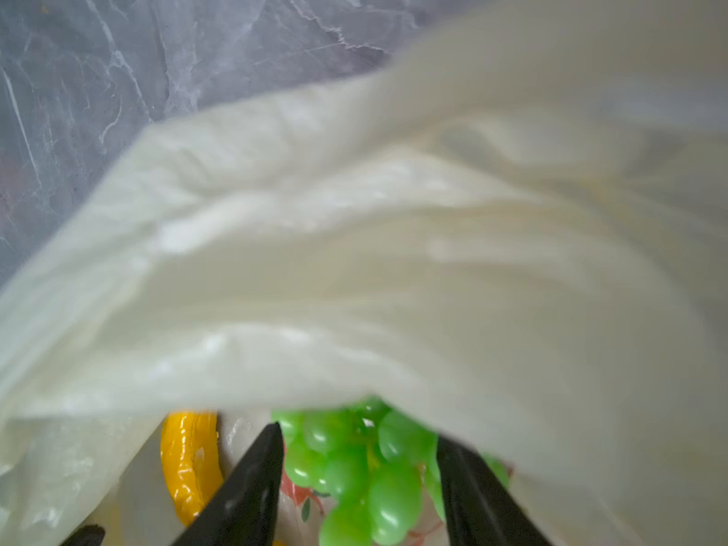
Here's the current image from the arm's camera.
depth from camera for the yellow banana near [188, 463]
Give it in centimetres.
19.5 cm, roughly.
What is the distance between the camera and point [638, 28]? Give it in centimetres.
I'd say 16.7 cm.
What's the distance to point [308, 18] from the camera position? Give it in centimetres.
It's 21.3 cm away.
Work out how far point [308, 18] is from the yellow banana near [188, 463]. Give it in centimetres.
That's roughly 29.3 cm.
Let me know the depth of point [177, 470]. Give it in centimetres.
Maybe 19.3 cm.
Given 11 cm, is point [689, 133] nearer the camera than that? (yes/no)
no
